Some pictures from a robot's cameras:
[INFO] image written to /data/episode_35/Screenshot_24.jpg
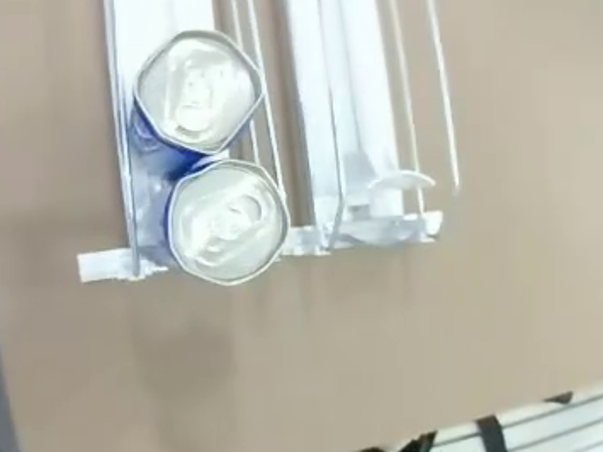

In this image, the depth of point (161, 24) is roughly 37.6 centimetres.
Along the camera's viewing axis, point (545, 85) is 46.8 centimetres out.
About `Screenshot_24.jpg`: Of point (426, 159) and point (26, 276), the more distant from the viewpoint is point (426, 159).
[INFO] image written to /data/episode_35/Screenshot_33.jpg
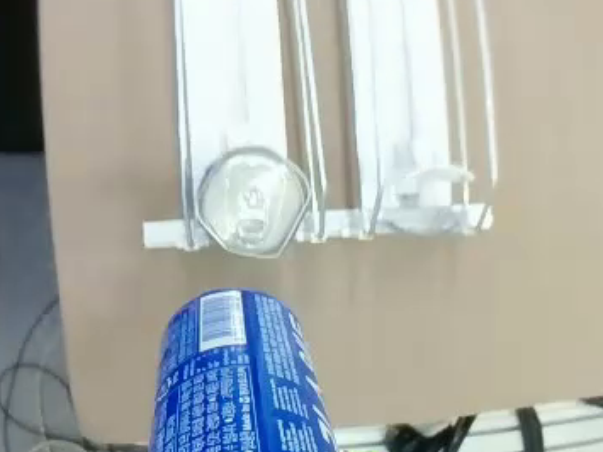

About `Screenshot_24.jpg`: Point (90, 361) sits 36.4 centimetres from the camera.
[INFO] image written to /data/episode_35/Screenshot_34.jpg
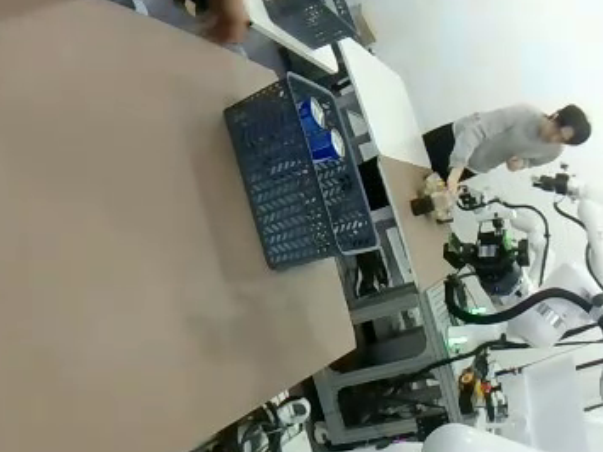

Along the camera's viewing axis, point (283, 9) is 156.0 centimetres out.
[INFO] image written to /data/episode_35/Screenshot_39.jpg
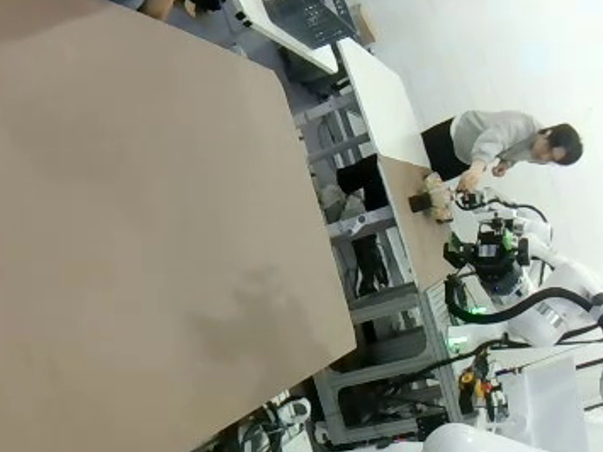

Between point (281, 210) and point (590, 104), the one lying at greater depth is point (590, 104).
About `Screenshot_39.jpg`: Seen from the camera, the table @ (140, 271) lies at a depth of 68.2 centimetres.
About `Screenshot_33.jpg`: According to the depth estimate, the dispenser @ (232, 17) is 41.0 centimetres from the camera.
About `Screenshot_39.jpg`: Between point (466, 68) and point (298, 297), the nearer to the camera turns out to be point (298, 297).
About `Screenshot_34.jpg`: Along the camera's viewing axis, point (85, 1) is 74.4 centimetres out.
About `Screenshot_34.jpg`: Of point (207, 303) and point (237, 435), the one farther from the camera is point (237, 435).
